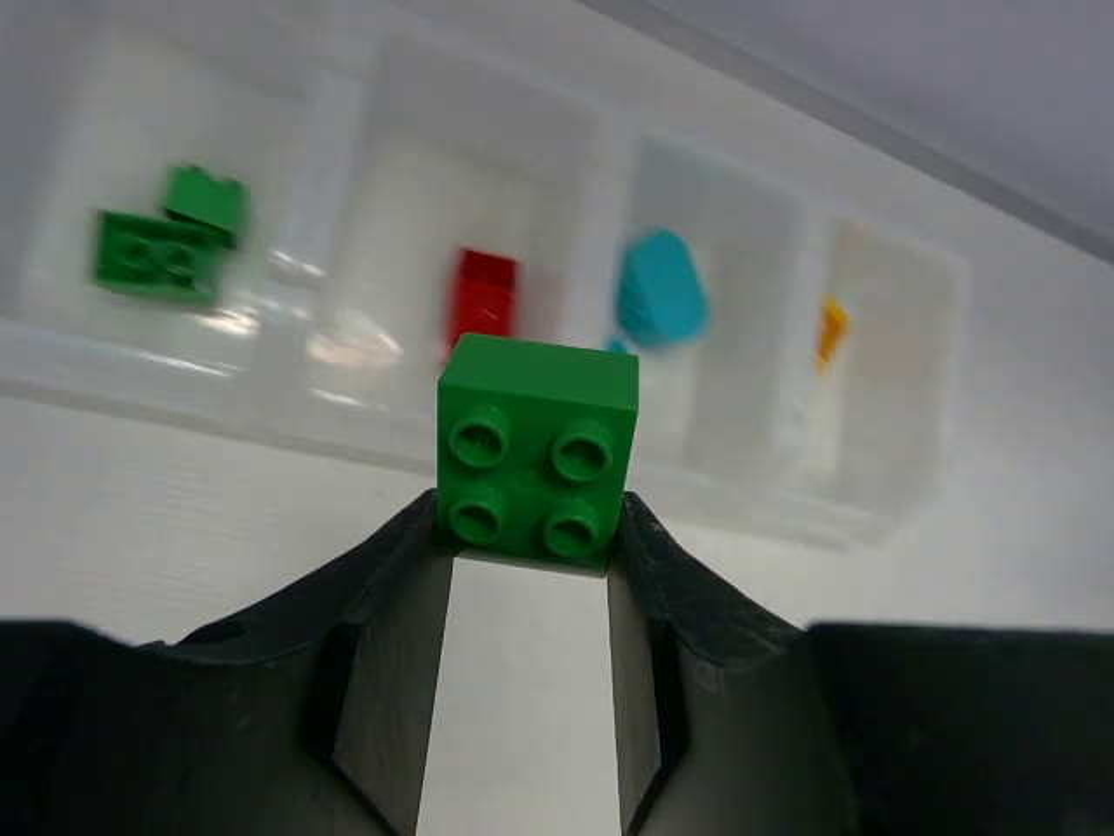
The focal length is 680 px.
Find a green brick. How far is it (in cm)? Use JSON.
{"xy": [164, 260], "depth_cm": 29.1}
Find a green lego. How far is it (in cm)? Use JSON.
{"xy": [535, 417], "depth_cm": 10.8}
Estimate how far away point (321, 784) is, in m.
0.07
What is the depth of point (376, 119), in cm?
34.6
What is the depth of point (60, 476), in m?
0.29
